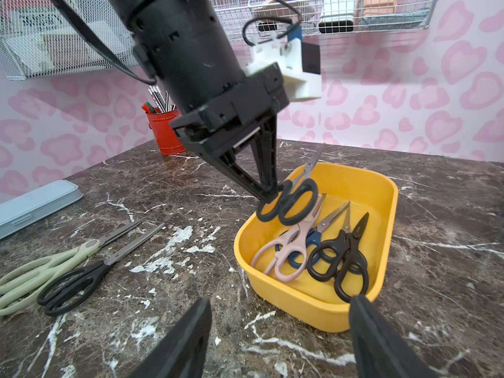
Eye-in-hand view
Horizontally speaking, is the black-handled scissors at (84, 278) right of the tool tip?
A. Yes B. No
B
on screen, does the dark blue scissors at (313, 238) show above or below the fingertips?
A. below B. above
B
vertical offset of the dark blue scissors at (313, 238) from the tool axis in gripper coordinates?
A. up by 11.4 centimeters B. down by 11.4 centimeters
B
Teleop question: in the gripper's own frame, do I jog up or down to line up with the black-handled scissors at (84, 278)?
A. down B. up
A
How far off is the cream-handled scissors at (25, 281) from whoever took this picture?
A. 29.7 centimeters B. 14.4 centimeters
A
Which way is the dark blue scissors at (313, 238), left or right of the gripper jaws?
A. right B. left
A
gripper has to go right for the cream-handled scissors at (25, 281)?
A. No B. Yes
A
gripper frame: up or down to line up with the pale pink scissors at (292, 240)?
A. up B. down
B
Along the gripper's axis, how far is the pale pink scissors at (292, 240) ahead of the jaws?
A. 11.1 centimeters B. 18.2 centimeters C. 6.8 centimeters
B
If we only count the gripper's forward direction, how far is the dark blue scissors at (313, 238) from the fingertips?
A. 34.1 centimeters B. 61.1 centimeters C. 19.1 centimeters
C
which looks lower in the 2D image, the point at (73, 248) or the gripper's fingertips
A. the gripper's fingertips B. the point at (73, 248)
A
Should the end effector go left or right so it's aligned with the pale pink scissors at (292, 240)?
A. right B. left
A
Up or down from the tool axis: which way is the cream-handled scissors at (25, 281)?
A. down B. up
A
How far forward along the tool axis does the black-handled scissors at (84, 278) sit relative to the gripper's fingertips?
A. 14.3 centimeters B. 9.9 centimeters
A
